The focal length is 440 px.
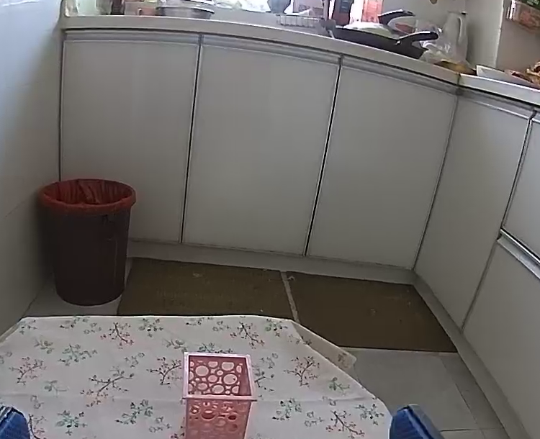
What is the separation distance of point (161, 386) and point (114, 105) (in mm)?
921

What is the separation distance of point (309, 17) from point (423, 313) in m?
1.151

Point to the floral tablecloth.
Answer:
(39, 437)

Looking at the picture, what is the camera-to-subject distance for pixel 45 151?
3.668 feet

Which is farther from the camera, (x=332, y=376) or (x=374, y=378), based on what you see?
(x=374, y=378)

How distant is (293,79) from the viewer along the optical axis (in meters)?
1.250

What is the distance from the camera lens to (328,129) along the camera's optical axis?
131.6 centimetres

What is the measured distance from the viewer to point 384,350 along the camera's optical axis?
117.6 centimetres

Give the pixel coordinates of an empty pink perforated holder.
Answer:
(217, 405)

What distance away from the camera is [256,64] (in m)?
1.224

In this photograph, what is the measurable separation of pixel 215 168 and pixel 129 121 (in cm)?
29.4

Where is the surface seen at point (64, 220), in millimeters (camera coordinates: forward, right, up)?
(1031, -511, 8)

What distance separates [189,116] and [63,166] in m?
0.419

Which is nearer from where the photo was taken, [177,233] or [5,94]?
[5,94]

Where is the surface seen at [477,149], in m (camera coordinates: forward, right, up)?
(1.195, 0.610, 0.221)

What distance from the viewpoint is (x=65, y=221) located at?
1.031 metres

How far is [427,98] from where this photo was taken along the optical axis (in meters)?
1.309

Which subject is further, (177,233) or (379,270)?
(379,270)

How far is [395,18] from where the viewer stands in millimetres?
1458

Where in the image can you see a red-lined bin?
(86, 238)
